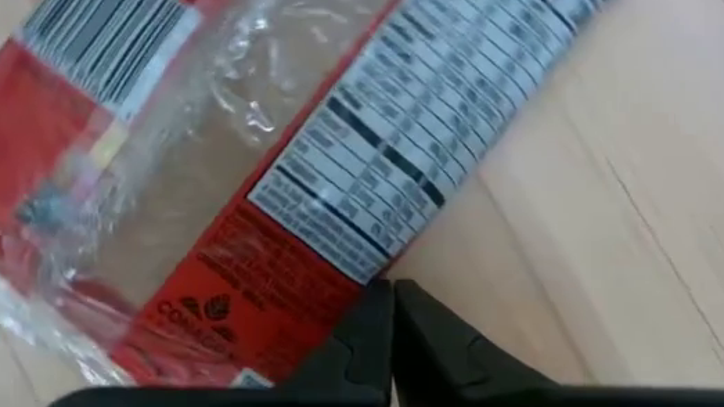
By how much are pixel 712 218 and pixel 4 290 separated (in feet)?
0.54

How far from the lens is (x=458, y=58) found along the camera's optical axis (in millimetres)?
101

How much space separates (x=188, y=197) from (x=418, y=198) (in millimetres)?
51

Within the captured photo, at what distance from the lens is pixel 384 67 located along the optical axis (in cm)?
10.0

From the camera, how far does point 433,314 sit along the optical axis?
84mm

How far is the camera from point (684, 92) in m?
0.11

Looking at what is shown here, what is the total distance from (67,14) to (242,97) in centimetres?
4.2

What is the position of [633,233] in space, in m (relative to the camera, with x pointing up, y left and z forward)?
(-0.007, -0.063, 0.107)

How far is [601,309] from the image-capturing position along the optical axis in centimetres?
10.5

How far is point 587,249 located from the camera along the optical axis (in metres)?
0.11

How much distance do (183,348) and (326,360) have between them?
0.05 meters

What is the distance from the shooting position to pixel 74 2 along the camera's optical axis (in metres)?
0.10

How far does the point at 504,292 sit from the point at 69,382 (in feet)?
0.34

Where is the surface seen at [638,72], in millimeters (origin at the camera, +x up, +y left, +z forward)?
(31, -66, 111)

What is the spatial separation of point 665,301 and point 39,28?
0.505 feet

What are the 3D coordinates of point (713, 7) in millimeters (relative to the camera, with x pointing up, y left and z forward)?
(47, -85, 113)

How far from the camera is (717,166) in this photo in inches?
4.27

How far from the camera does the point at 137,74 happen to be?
98 millimetres
